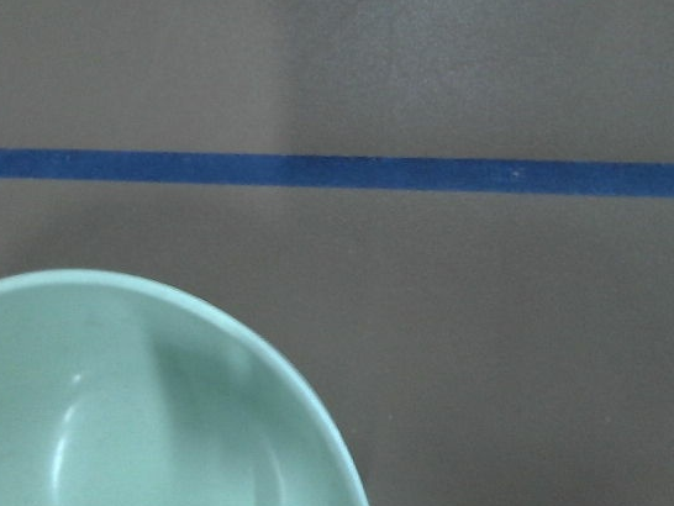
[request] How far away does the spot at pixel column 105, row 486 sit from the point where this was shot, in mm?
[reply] 171 mm
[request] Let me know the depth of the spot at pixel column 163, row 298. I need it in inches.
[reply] 5.7 in
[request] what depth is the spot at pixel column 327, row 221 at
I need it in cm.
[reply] 17.5 cm
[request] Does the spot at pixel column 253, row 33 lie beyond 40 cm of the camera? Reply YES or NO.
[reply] NO
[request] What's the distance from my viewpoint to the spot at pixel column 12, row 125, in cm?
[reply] 18.8 cm
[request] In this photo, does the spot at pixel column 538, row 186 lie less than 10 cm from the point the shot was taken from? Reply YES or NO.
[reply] NO
